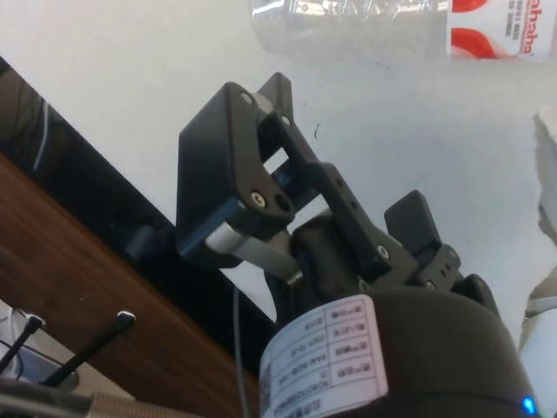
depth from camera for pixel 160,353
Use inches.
36.8 inches.
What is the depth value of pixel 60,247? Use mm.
769 millimeters.
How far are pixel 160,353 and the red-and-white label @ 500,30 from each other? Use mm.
818 millimeters.
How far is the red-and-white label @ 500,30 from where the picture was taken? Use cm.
25.6 centimeters.
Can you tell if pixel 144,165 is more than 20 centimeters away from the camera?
Yes.
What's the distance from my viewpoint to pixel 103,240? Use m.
0.740 meters.
